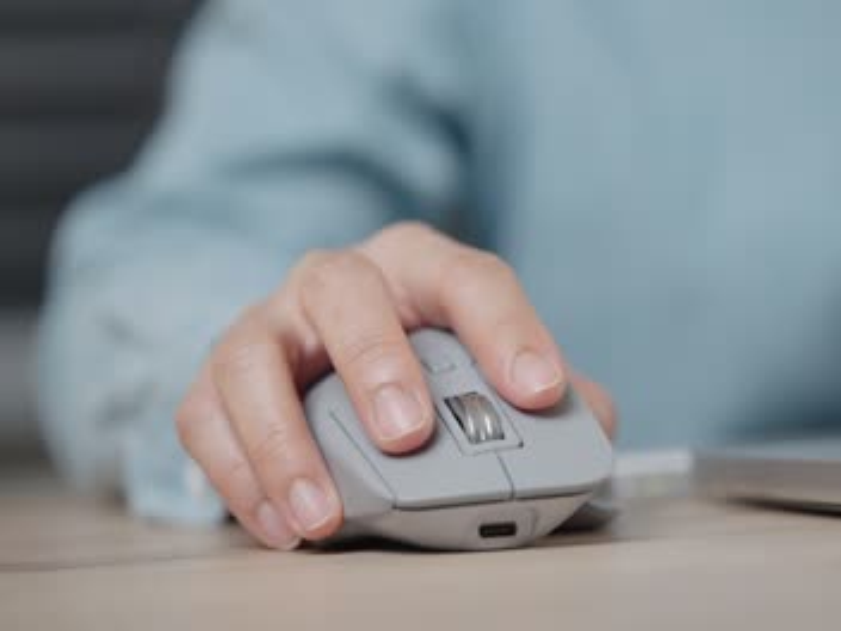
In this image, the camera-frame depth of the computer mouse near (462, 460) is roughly 69.7 cm.
